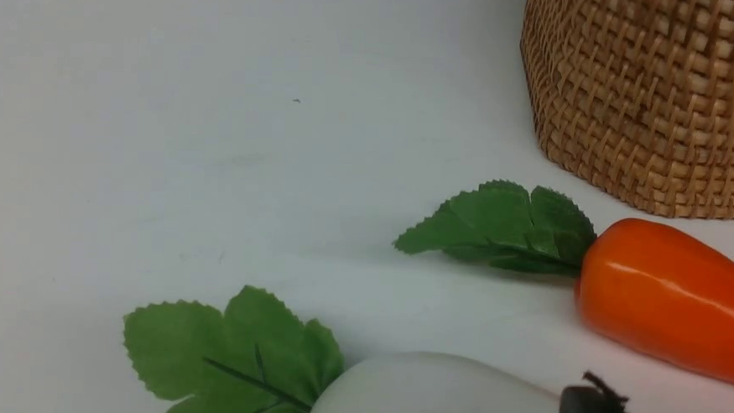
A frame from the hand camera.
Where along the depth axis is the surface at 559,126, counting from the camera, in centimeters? That's 33.4 cm.
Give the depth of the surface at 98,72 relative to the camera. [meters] It's 0.381 m away.
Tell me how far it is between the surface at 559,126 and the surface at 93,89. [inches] Roughly 8.6 in.
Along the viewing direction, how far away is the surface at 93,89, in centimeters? Somewhere near 36.9 cm.
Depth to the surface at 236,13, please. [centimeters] I'd estimate 43.2 cm.
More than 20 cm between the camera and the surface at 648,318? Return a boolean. true
